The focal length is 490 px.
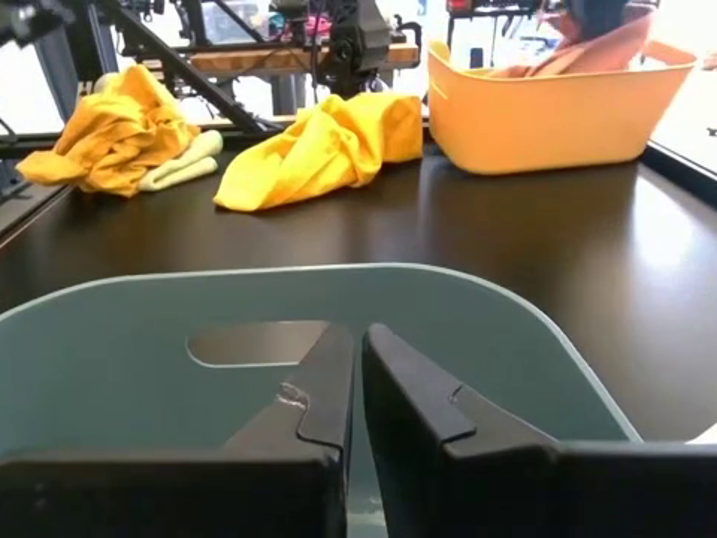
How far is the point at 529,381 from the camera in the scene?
0.164 metres

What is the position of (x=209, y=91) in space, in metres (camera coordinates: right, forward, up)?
(-0.221, 0.702, 0.263)

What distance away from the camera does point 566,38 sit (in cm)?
53.2

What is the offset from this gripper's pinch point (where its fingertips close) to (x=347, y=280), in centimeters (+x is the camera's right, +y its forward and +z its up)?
(-0.7, 8.5, 1.4)

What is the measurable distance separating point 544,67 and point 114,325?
521 millimetres

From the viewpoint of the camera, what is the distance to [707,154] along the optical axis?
1.933 feet

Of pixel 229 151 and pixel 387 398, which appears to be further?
pixel 229 151

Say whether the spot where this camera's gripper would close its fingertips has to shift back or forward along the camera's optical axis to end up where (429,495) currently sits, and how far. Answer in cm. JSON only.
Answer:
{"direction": "back", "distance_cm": 4.4}

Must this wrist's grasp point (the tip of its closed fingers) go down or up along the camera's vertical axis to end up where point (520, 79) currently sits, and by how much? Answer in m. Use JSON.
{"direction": "up", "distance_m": 0.206}

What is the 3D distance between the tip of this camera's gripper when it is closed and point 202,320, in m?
0.102

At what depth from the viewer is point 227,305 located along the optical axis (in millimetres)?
189

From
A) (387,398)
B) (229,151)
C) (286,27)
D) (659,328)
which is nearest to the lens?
(387,398)

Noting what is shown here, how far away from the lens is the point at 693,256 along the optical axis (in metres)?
0.423

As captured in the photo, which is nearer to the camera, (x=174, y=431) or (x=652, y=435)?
(x=174, y=431)

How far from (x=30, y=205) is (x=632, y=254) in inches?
24.85

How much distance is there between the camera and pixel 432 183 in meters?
0.578

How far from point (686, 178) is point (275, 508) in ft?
2.151

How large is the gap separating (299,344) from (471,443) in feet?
0.900

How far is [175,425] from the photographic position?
203mm

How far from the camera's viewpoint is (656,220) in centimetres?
48.3

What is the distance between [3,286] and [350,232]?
1.021ft

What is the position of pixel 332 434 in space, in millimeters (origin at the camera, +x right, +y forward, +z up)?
(-3, 60, -21)

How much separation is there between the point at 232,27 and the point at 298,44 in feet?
0.900

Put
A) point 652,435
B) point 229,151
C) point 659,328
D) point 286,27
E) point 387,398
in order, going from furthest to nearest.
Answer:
point 286,27 → point 229,151 → point 659,328 → point 652,435 → point 387,398

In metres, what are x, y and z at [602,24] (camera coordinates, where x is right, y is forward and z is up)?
(0.249, 0.512, 0.250)

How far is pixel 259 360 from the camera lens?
0.312 meters

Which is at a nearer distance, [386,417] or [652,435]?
[386,417]
